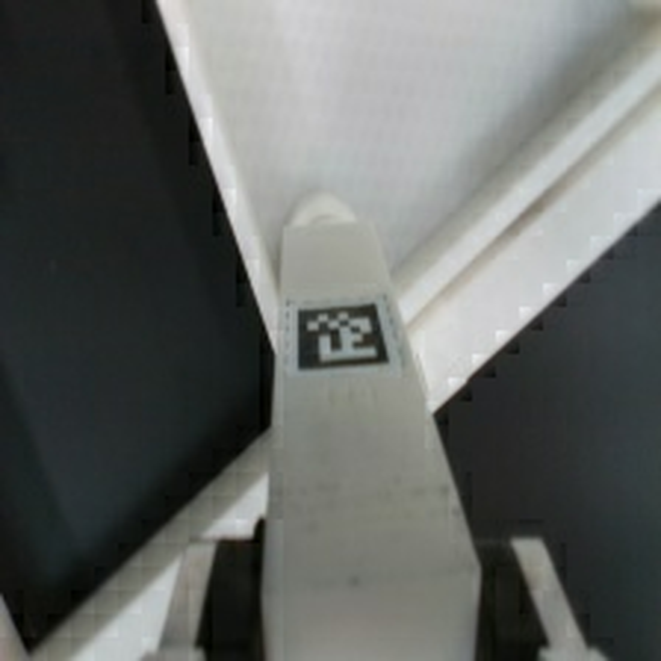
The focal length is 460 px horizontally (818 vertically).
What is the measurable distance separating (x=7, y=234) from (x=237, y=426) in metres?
0.101

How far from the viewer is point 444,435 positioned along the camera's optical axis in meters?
0.221

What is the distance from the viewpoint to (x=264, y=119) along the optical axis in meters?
0.192

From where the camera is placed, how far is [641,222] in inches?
8.65

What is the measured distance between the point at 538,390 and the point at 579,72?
0.272 feet

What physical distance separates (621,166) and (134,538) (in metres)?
0.224

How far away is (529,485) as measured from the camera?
9.06 inches

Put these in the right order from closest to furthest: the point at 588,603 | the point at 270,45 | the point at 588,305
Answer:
1. the point at 270,45
2. the point at 588,305
3. the point at 588,603

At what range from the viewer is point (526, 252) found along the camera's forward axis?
0.611ft

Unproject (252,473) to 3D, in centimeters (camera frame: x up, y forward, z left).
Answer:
(-3.4, 19.0, 3.4)

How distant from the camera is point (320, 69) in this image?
192 millimetres

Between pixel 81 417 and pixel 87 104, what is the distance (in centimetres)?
7.3

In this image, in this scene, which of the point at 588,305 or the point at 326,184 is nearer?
the point at 326,184

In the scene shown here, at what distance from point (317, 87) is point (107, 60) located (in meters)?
0.082

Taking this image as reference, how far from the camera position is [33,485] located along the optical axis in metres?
0.200

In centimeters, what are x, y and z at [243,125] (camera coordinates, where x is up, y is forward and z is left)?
(4.6, 19.2, 3.8)

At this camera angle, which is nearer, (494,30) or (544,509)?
(494,30)

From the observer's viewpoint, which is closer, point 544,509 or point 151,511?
point 151,511

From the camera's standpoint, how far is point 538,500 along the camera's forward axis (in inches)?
9.13

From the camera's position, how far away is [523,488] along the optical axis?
23.0cm

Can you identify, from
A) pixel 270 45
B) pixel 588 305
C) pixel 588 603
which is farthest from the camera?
pixel 588 603

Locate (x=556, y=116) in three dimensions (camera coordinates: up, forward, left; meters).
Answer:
(0.052, 0.207, -0.098)
